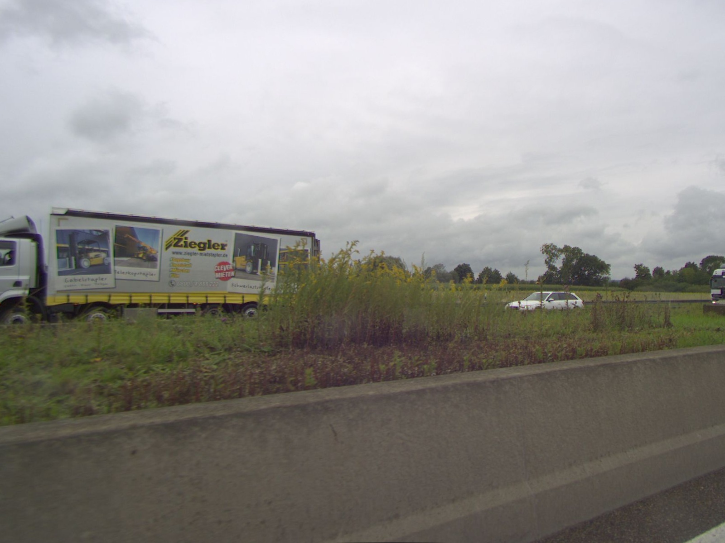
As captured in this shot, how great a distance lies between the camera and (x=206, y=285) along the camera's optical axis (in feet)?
56.2

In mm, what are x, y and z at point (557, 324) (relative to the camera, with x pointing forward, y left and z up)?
(5363, -2417, -627)

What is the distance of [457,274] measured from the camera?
4875mm

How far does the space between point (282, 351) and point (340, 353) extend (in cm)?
50

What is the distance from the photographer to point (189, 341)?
3524 millimetres

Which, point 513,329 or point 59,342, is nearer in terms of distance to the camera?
point 59,342

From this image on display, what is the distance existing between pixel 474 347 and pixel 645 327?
3.17m

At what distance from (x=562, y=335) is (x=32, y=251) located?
1649cm

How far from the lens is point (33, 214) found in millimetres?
14950

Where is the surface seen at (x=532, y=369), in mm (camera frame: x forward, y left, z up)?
(2762, -1081, -596)

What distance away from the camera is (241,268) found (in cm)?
1775

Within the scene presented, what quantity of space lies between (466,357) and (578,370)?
2.65 feet

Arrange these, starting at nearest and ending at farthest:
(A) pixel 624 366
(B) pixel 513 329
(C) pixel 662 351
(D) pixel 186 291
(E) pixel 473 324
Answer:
(A) pixel 624 366, (C) pixel 662 351, (E) pixel 473 324, (B) pixel 513 329, (D) pixel 186 291

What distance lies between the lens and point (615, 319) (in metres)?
6.07

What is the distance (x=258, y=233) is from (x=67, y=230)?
6.16m

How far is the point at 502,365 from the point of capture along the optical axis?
2842 millimetres

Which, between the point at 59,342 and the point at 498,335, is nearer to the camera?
the point at 59,342

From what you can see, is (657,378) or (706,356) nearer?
(657,378)

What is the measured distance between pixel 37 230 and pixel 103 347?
1461 cm

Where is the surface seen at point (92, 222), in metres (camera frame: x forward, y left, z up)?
(15.51, 8.93, 1.54)

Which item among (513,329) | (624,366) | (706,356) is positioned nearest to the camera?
(624,366)

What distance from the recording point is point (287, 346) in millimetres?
3723

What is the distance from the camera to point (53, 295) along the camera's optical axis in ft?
50.6
